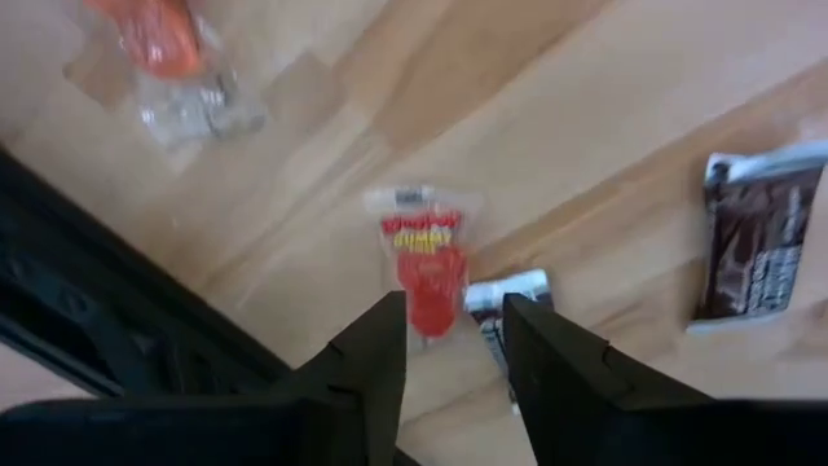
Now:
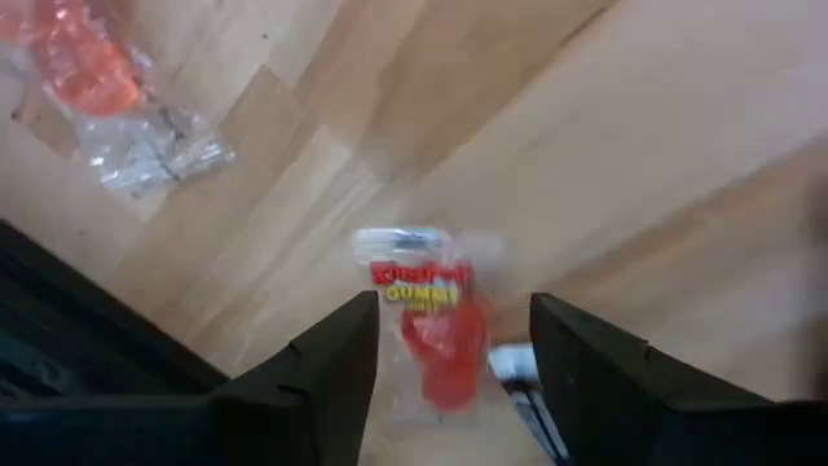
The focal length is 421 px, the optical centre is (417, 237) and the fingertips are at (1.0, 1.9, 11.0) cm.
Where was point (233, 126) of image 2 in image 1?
[274, 95]
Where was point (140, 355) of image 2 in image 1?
[155, 295]
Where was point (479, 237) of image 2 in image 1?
[466, 194]
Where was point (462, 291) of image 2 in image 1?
[452, 237]
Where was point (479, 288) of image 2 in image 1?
[464, 235]
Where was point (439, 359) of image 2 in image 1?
[426, 295]
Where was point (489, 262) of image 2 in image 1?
[473, 214]
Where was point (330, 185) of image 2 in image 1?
[349, 148]
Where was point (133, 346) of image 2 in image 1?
[149, 287]
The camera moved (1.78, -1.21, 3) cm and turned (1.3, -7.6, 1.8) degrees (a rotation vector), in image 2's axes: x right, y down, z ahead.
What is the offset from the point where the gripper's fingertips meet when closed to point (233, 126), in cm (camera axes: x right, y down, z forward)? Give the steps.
In image 1: (274, 95)
Lens distortion: small
With the camera's turn undone = (274, 95) rotated by (-1.3, 7.6, -1.8) degrees = (331, 114)
Parallax in x = 331 - 233 = 98 px
Pixels from centre = 331 - 417 = -86 px
Depth = (focal length * move right - pixels from centre * move ahead) / parallax = (421 * 1.78 - (-86) * 3) / 98 = (749.38 - (-258)) / 98 = 1007.38 / 98 = 10.3 cm
Right of the camera = (x - centre x) * depth / focal length = (233 - 417) * 10.3 / 421 = -4.5 cm
Down from the camera = (y - centre y) * depth / focal length = (126 - 237) * 10.3 / 421 = -2.7 cm
From the fingertips = (right, down, depth) - fingertips = (-4.5, -2.7, 10.3) - (1.0, 1.9, 11.0) = (-5.5, -4.6, -0.7) cm
Between the fingers? no
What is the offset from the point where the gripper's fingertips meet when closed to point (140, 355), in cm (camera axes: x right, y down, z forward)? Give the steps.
In image 1: (155, 295)
Lens distortion: small
With the camera's turn undone = (155, 295) rotated by (-1.3, 7.6, -1.8) degrees = (228, 307)
Parallax in x = 228 - 140 = 88 px
Pixels from centre = 228 - 417 = -189 px
Depth = (focal length * move right - pixels from centre * move ahead) / parallax = (421 * 1.78 - (-189) * 3) / 88 = (749.38 - (-567)) / 88 = 1316.38 / 88 = 15.0 cm
Right of the camera ≈ -10.0 cm
Down from the camera ≈ 4.3 cm
From the fingertips = (right, down, depth) - fingertips = (-10.0, 4.3, 15.0) - (1.0, 1.9, 11.0) = (-11.0, 2.4, 4.0) cm
Between the fingers? no
